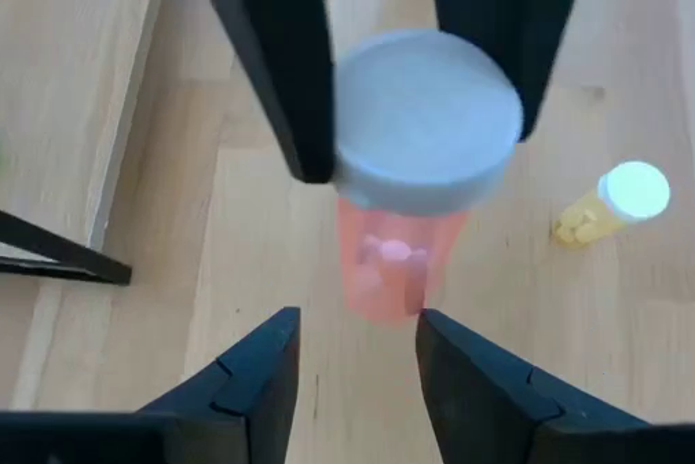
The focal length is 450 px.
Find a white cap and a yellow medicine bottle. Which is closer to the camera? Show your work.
White cap: at (428, 103), depth ≈ 6.2 cm
Yellow medicine bottle: at (626, 200), depth ≈ 19.7 cm
Depths: 6.2 < 19.7
Closer: white cap
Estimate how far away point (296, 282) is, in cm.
25.5
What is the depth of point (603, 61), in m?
0.280
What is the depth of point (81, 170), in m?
0.228
